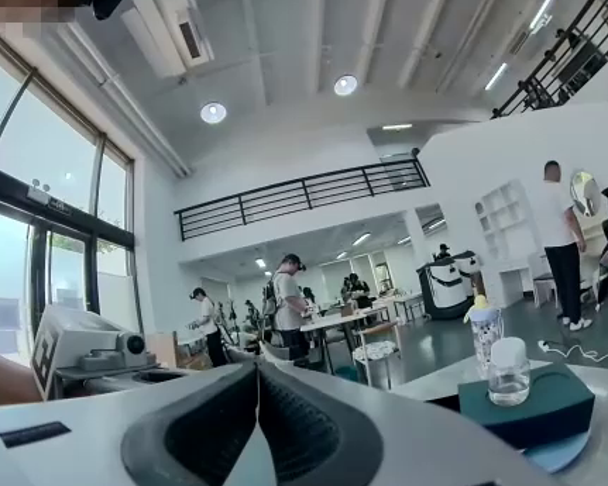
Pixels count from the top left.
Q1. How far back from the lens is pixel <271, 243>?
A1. Estimated at 14.2 feet.

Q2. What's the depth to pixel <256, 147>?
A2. Maybe 15.0 feet.

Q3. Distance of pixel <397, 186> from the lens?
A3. I'd estimate 15.8 feet.

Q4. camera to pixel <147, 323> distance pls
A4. 8.6 feet.

